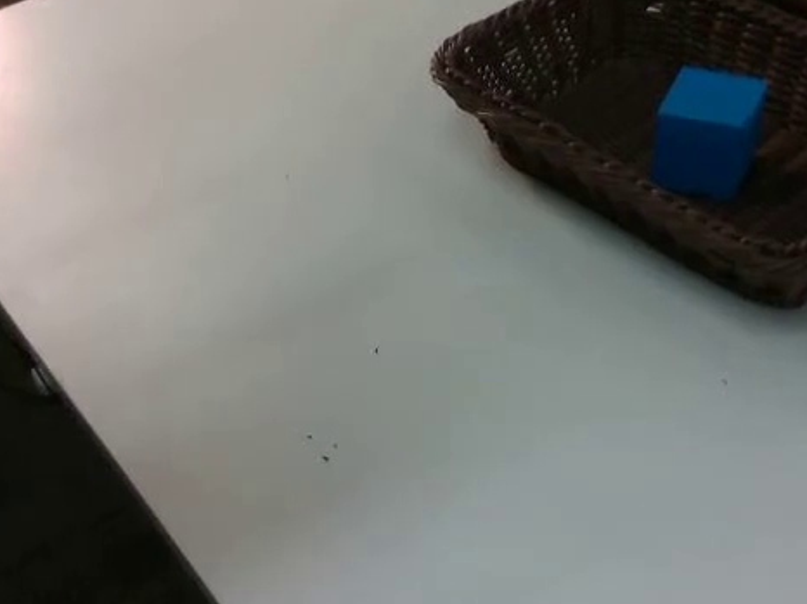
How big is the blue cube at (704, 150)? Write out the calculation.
Actual span ≈ 6.9 cm
Edge pixels: (697, 194), (718, 71)
Span in the image = √((718 − 697)² + (194 − 71)²) = 125 px
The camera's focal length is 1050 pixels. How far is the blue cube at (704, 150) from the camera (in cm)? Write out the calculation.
Depth = focal length × actual span ÷ span in the image = 1050 × 6.9 ÷ 125 = 58.0 cm
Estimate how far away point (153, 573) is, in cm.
140.4
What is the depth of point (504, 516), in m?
0.491
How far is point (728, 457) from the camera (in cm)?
50.4
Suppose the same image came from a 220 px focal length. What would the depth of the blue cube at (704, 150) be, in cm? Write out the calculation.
Depth = focal length × actual span ÷ span in the image = 220 × 6.9 ÷ 125 = 12.1 cm
